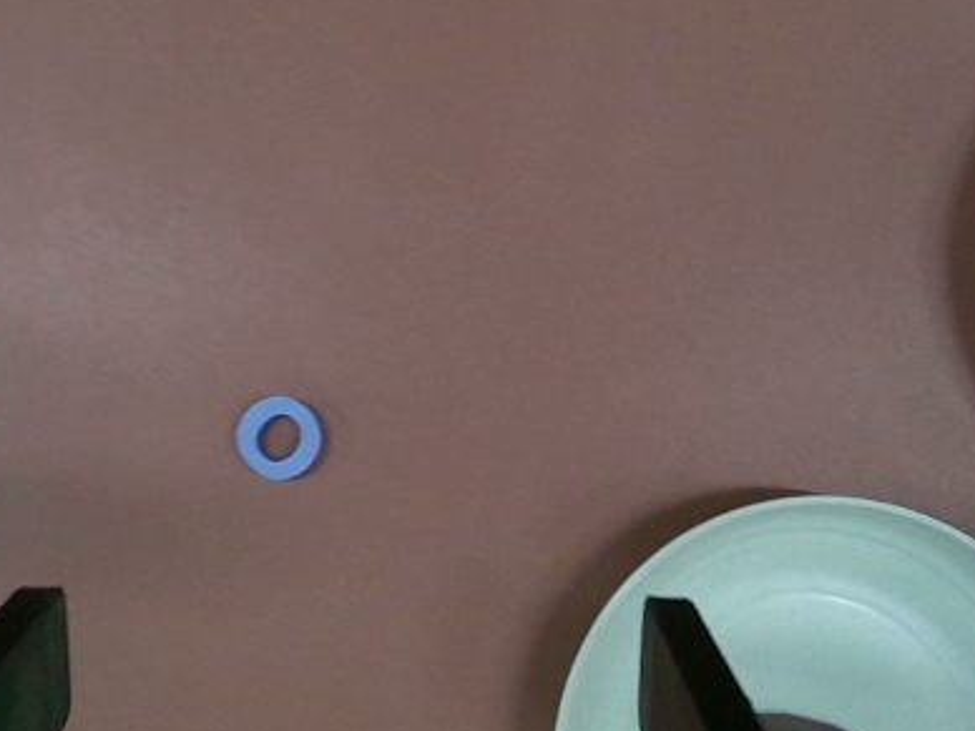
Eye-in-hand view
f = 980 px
The lateral shift required before the jaws line up with the green plate at [913, 568] is 19.4 cm right.
In the gripper's forward direction, the gap from the tips to the green plate at [913, 568] measures 19.1 cm.
